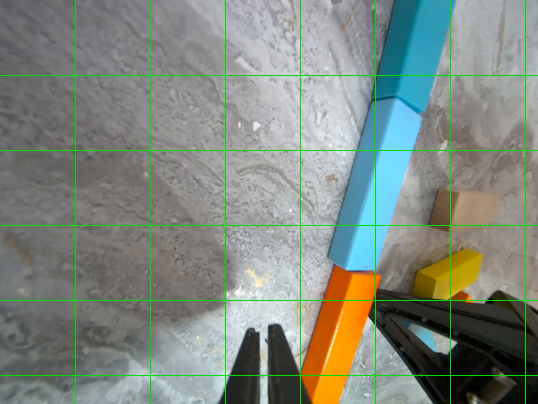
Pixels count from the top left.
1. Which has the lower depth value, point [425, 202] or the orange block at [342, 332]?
the orange block at [342, 332]
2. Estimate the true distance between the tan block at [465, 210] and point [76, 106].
24.2 centimeters
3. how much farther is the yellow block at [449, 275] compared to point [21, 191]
13.2 centimeters
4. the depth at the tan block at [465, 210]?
18.0 centimeters
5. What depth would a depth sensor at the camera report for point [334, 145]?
11.8 centimeters
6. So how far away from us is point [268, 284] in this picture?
11.4 centimeters
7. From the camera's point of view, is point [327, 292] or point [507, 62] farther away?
point [507, 62]
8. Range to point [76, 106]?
6.5 centimeters
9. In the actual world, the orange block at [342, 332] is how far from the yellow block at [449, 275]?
12.8 centimeters
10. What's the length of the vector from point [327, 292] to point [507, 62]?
23.3 centimeters
